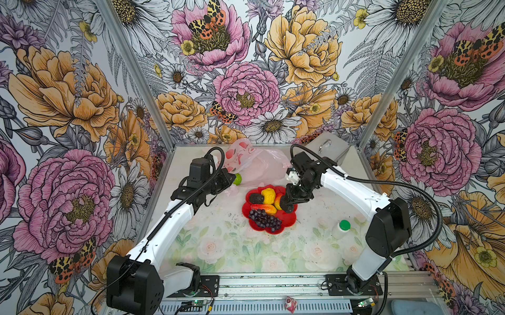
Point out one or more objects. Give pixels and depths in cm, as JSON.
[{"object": "dark purple grapes", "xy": [262, 219], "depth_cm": 87.6}, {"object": "dark avocado", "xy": [256, 198], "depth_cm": 90.9}, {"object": "white bottle green cap", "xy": [341, 229], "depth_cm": 80.4}]
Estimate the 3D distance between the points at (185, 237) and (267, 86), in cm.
80.8
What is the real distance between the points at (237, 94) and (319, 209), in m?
0.709
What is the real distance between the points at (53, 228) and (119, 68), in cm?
63.6
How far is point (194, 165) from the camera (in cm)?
60.6
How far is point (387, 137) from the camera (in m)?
1.045
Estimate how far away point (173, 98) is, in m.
1.046
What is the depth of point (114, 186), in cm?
79.1
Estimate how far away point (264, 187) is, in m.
0.959
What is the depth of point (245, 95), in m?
1.038
